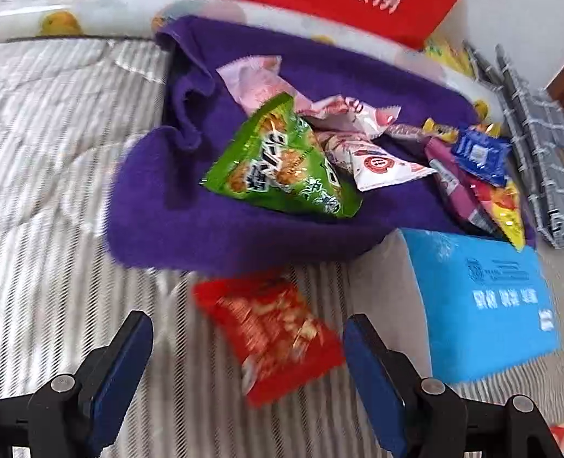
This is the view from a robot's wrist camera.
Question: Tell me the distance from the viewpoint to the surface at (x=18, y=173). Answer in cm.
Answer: Around 16.3 cm

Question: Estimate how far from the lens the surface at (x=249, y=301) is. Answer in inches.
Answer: Around 6.1 in

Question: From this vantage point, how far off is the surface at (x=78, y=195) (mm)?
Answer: Around 173 mm

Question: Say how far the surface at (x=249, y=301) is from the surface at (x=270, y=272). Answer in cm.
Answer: Around 2.4 cm

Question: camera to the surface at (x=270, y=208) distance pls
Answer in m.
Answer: Around 0.196 m

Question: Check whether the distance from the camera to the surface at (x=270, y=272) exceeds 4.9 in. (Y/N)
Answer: Y

